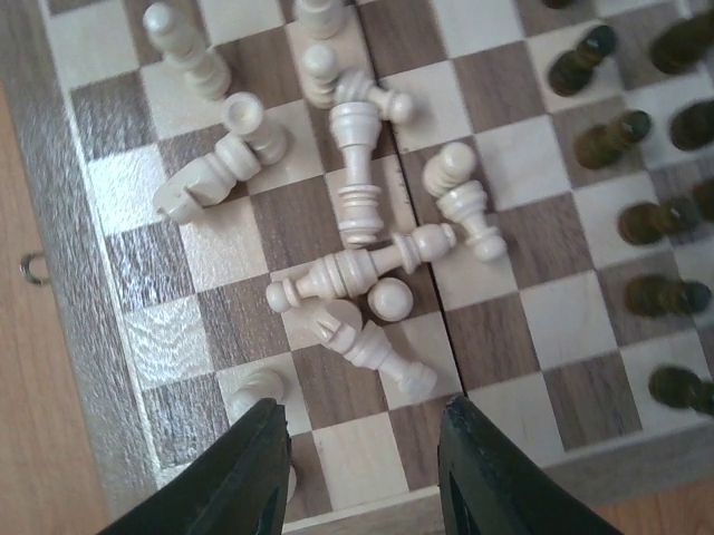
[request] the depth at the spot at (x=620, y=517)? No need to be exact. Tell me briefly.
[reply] The camera is 7 in from the spot at (x=620, y=517).
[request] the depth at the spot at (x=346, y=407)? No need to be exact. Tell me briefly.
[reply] The camera is 6 in from the spot at (x=346, y=407).
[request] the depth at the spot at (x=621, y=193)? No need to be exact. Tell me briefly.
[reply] The camera is 6 in from the spot at (x=621, y=193).
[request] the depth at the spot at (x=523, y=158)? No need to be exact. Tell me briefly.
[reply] The camera is 6 in from the spot at (x=523, y=158).
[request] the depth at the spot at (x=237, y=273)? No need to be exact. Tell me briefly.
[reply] The camera is 7 in from the spot at (x=237, y=273).
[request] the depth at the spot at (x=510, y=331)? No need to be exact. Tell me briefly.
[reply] The camera is 6 in from the spot at (x=510, y=331).
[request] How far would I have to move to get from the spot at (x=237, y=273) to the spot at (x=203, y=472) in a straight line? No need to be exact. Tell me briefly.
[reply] Looks like 4 in.
